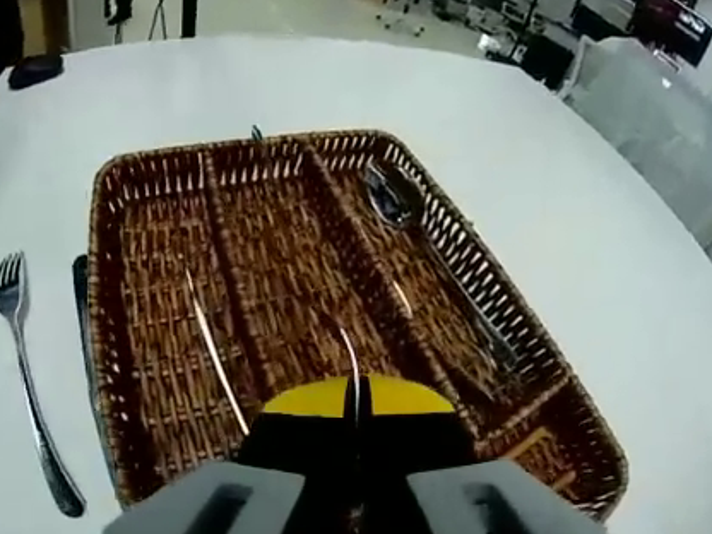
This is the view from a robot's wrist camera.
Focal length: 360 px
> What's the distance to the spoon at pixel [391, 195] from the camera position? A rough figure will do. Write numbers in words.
two hundred seventy-nine millimetres
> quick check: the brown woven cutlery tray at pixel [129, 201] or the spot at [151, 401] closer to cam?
the spot at [151, 401]
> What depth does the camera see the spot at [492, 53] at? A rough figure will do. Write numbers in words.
three thousand three hundred sixty-seven millimetres
